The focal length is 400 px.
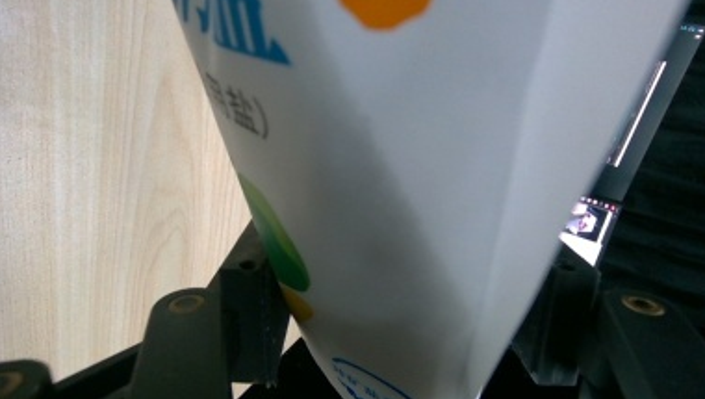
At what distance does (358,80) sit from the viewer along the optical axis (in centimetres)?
4.8

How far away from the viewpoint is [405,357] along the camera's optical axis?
2.94 inches

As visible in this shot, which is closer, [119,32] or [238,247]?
[238,247]

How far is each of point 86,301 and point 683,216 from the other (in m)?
2.175

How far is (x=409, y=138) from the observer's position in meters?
0.051

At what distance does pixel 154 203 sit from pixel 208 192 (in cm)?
4.1

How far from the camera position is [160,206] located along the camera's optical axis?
221mm

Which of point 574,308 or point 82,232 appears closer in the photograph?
point 574,308

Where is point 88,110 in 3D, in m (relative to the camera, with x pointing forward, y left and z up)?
(0.167, 0.110, 0.037)

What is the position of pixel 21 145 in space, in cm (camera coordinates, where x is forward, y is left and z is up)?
(14.9, 12.3, 2.0)

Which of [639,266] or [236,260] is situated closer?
[236,260]

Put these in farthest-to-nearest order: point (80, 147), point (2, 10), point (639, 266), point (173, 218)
point (639, 266), point (173, 218), point (80, 147), point (2, 10)

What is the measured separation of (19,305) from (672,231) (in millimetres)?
2183

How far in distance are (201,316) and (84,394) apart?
0.022 metres

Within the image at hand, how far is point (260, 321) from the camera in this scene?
0.079m

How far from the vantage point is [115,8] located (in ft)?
0.542

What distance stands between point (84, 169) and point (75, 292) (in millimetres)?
60

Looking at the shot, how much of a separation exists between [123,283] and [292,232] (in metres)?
0.187

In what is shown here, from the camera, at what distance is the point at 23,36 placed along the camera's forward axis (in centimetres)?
13.9

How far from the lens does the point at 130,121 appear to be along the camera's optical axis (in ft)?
0.615

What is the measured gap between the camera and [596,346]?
71 millimetres

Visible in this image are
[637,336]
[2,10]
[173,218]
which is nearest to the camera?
[637,336]

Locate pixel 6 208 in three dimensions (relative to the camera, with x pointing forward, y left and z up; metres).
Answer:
(0.151, 0.131, -0.004)
